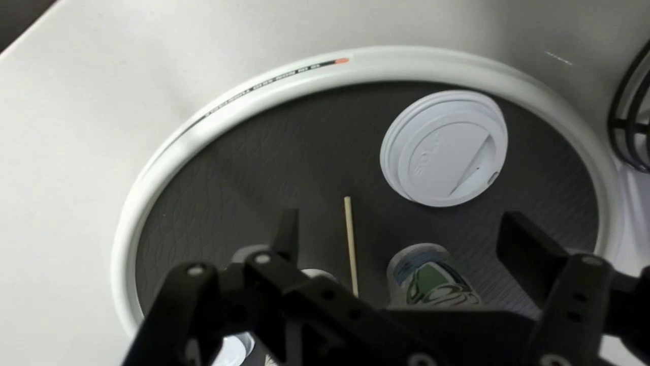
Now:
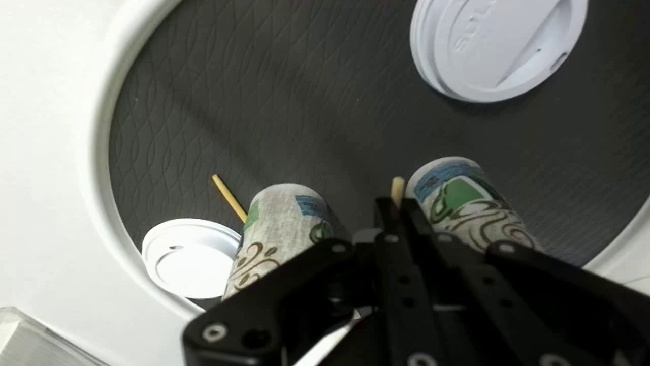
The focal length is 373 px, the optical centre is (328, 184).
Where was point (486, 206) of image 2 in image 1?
[450, 290]
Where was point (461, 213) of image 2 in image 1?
[430, 297]
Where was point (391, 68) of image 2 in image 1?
[367, 183]
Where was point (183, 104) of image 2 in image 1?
[201, 217]
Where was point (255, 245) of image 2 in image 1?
hidden
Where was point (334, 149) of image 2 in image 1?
[325, 243]
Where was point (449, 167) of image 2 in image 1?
[420, 253]
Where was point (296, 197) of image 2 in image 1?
hidden
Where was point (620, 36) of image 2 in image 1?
[539, 154]
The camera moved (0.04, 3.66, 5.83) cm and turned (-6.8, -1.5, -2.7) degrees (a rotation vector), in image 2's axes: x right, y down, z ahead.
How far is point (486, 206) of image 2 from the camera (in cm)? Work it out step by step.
In image 1: (450, 290)
Lens distortion: small
Without the rotation = (450, 290) rotated by (6.8, 1.5, 2.7) degrees = (453, 250)
Disparity in y = 250 - 206 = 44 px
Pixels from centre = 250 - 184 = 66 px
Depth = (focal length * move down - pixels from centre * move ahead) / disparity = (373 * 3.66 - 66 * 5.83) / 44 = (1365.18 - 384.78) / 44 = 980.4 / 44 = 22.3 cm
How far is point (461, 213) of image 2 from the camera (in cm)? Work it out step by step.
In image 1: (430, 297)
Lens distortion: small
Without the rotation = (430, 297) rotated by (6.8, 1.5, 2.7) degrees = (433, 256)
Disparity in y = 256 - 213 = 43 px
Pixels from centre = 256 - 184 = 72 px
Depth = (focal length * move down - pixels from centre * move ahead) / disparity = (373 * 3.66 - 72 * 5.83) / 43 = (1365.18 - 419.76) / 43 = 945.42 / 43 = 22.0 cm
